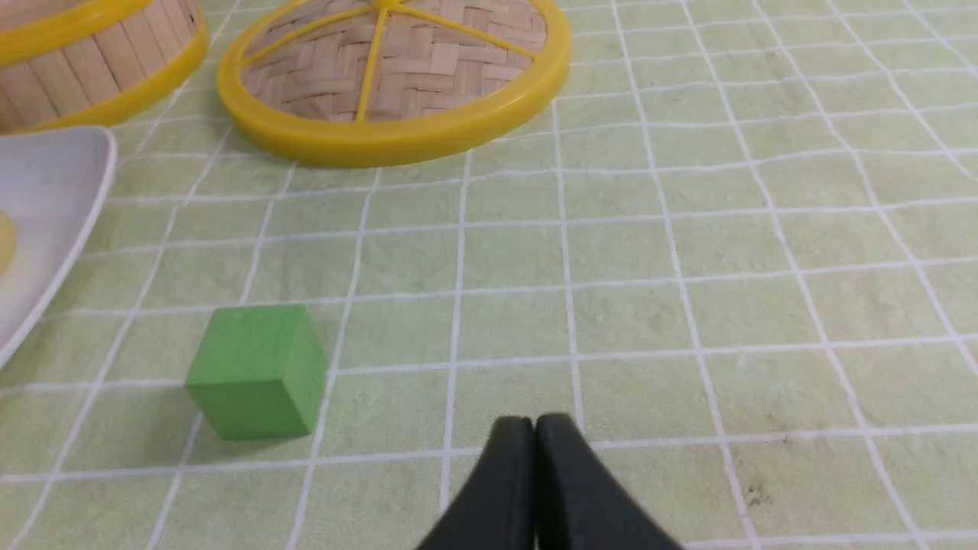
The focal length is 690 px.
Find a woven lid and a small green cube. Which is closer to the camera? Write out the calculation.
Woven lid: pixel (456, 46), depth ~ 41.0 cm
Small green cube: pixel (256, 376), depth ~ 23.6 cm
Compare the depths: 23.6 < 41.0
Answer: small green cube
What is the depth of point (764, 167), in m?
0.348
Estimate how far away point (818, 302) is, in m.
0.283
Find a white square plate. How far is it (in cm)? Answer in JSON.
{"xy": [56, 163], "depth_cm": 37.6}
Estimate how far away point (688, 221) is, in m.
0.325
